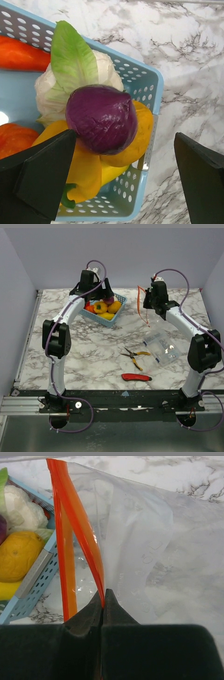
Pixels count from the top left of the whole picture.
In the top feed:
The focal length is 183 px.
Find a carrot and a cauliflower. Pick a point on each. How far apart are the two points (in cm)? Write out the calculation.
Carrot: at (13, 53), depth ≈ 22.1 cm
Cauliflower: at (76, 63), depth ≈ 19.9 cm
Difference across the image ≈ 8.6 cm
Depth difference = 22.1 - 19.9 = 2.2 cm
Straight-line distance = √(difference across the image² + depth difference²) = √(8.6² + 2.2²) = 8.9 cm
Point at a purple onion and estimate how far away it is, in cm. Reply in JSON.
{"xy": [102, 117], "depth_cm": 15.3}
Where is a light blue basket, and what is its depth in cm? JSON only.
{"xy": [141, 77], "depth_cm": 28.6}
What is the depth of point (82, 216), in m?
0.206
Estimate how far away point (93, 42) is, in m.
0.224
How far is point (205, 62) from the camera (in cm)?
44.0
